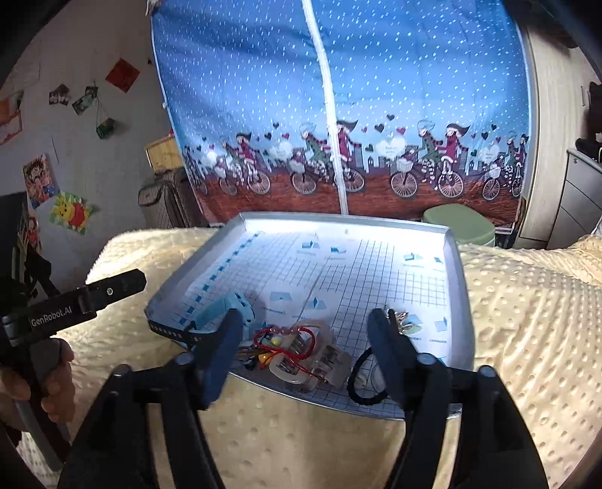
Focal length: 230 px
### Estimate the distance from the camera to point (216,417).
15.9 centimetres

### Estimate the distance from the camera to point (289,342).
18.4 centimetres

### Estimate the distance from the camera to point (444,354).
17.0 centimetres

### Estimate the distance from the camera to point (282,182).
87.3 centimetres

### Estimate the distance from the camera to point (385,170).
69.7 centimetres

### Estimate the distance from the camera to point (241,106).
70.4 centimetres

### Report the depth value at point (468,88).
43.0 centimetres

### If you stretched a string from point (241,106) straight to point (385,170), how long would it be?
56.3 centimetres

